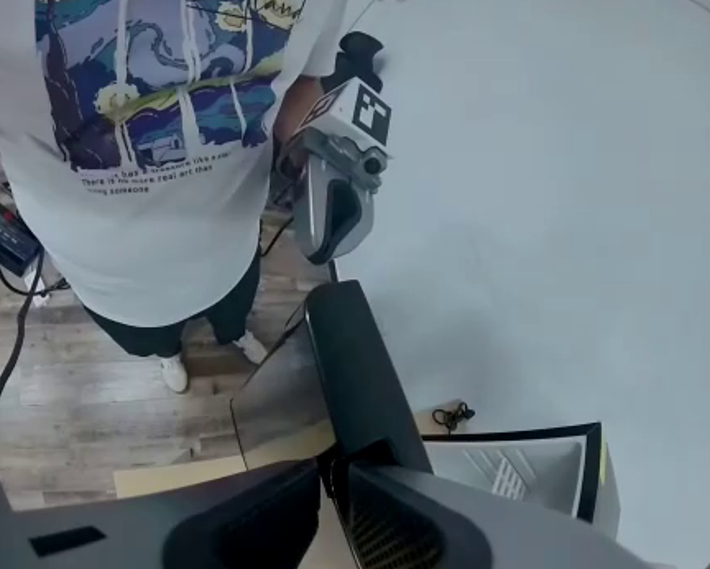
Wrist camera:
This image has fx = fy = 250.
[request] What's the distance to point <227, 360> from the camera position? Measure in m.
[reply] I'd say 1.113 m.
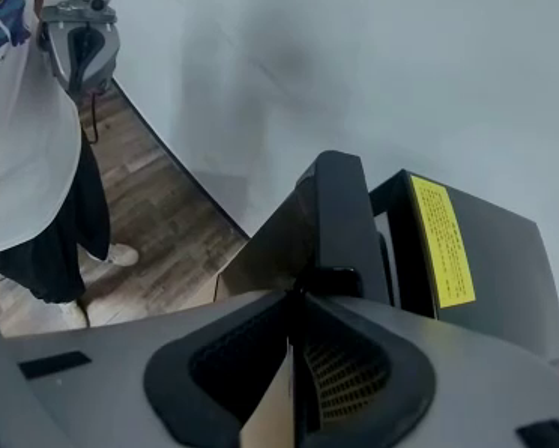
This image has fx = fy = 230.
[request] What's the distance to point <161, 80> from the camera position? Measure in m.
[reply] I'd say 0.846 m.
